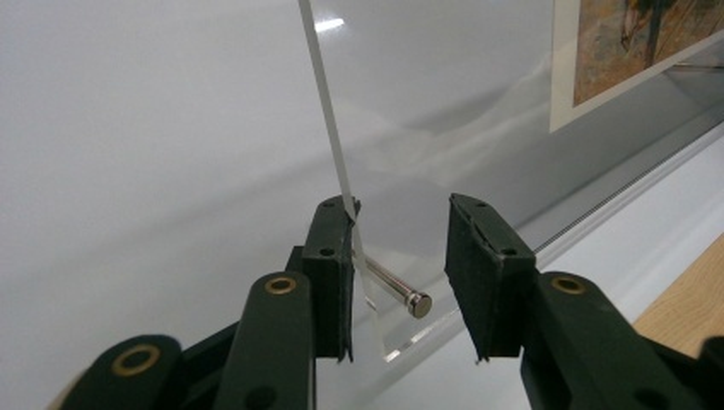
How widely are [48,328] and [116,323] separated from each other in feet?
0.07

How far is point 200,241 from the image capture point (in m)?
0.15

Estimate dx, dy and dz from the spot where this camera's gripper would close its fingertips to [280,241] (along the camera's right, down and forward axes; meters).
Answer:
(-0.045, 0.008, 0.046)

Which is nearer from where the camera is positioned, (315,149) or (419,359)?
(419,359)

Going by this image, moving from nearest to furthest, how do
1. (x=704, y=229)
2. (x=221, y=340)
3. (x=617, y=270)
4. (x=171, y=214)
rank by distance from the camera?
(x=221, y=340) → (x=171, y=214) → (x=617, y=270) → (x=704, y=229)

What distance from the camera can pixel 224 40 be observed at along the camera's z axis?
22.5 cm

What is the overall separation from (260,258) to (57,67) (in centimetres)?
15.6

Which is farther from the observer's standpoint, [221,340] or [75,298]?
[75,298]

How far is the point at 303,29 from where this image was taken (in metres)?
0.24

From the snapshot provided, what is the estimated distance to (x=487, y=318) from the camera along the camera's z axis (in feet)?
0.26

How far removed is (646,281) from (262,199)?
188 mm

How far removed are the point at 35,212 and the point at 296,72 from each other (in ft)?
0.47

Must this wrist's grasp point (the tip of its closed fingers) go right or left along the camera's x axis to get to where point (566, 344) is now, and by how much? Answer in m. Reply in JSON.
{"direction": "right", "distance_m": 0.023}

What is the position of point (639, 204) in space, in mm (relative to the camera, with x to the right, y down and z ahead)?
(156, -1, 206)

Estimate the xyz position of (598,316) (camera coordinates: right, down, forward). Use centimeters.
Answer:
(4.0, 1.9, 6.2)

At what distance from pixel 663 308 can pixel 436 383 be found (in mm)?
119

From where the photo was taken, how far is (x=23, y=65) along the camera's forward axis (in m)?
0.19

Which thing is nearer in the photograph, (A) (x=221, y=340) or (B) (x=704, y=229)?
(A) (x=221, y=340)

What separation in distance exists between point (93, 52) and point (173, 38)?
4.2 cm

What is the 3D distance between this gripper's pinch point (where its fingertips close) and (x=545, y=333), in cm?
5.5

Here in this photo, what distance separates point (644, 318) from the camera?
0.17 metres

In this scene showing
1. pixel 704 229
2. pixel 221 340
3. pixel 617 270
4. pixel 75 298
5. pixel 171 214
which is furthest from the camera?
pixel 704 229

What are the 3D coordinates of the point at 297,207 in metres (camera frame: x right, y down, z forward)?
(-0.029, 0.001, 0.170)

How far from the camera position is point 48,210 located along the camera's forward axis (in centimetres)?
15.0

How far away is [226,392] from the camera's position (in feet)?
0.16

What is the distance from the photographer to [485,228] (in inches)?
3.40

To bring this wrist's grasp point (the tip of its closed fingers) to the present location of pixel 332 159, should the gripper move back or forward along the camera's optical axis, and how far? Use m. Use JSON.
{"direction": "forward", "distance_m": 0.075}
